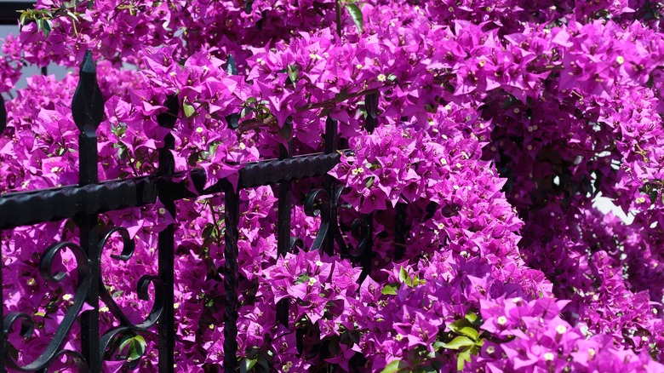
Input: Give me a length estimate for the fence finial at [88, 99].
[1] 0.06 m [2] 0.12 m [3] 0.02 m [4] 0.03 m
Output: 2
Input: Please work out how wide the fence finial at [88, 99] is.
[1] 0.14 m [2] 0.08 m [3] 0.04 m [4] 0.26 m
Output: 3
Input: What distance is the fence finial at [88, 99] from the camera at?
[1] 1.02 m [2] 1.44 m
Output: 2
